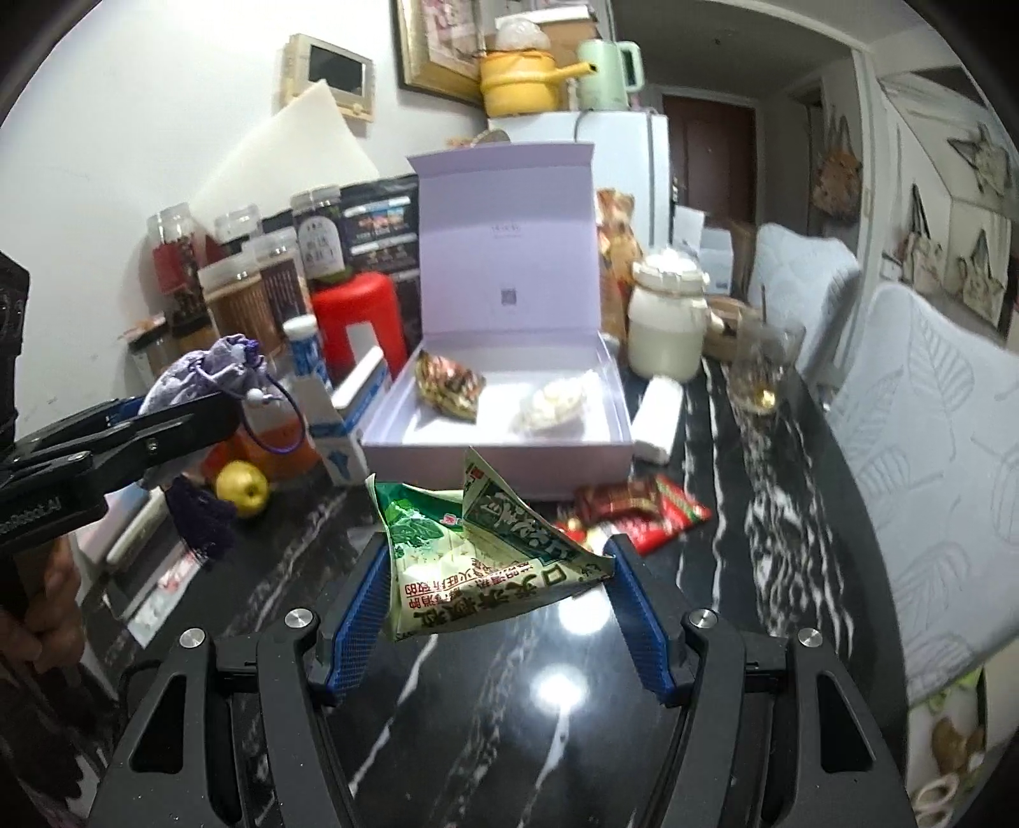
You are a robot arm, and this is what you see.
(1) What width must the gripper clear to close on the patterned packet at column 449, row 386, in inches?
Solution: The real width of the patterned packet at column 449, row 386 is roughly 3.0 inches.
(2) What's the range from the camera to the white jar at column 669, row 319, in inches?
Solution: Relative to the camera, the white jar at column 669, row 319 sits at a depth of 15.7 inches.
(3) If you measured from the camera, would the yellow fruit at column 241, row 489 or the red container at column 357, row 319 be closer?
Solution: Between the yellow fruit at column 241, row 489 and the red container at column 357, row 319, the lens is nearest to the yellow fruit.
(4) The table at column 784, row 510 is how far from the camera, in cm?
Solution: The camera is separated from the table at column 784, row 510 by 28.0 centimetres.
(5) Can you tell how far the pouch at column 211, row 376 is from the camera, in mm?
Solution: The pouch at column 211, row 376 appears at a camera distance of 115 millimetres.
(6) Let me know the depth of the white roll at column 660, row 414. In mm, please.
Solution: The white roll at column 660, row 414 is at a depth of 375 millimetres.
